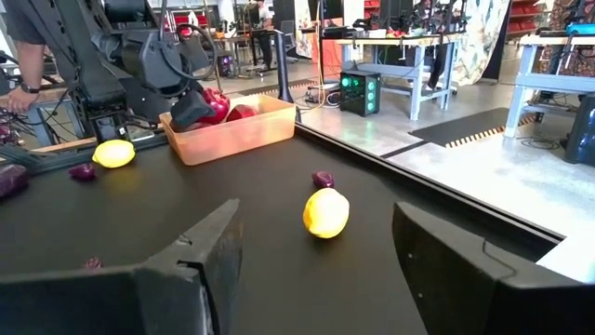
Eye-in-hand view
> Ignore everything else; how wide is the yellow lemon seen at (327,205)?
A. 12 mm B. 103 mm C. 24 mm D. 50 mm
D
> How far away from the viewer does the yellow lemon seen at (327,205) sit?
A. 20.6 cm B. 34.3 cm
B
